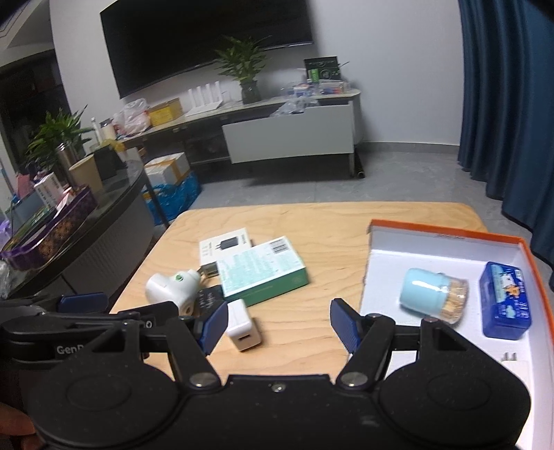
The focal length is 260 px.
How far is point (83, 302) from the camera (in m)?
0.180
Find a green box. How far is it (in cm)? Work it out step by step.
Pixel: (270, 269)
Edges: (222, 287), (299, 258)
Size in pixels = √((299 - 222)² + (287 - 258)²) = 82 px
Real size ≈ 9.9 cm
Distance from the camera = focal length · real size / size in pixels = 260 · 9.9 / 82 = 31.4 cm
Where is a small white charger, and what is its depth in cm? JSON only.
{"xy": [243, 332], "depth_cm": 23.8}
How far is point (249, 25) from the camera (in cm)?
105.0
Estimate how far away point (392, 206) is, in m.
0.415
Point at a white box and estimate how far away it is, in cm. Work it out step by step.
Pixel: (212, 252)
Edges: (199, 260), (251, 244)
Size in pixels = √((251 - 199)² + (260 - 244)²) = 54 px
Real size ≈ 7.7 cm
Distance from the camera = focal length · real size / size in pixels = 260 · 7.7 / 54 = 37.1 cm
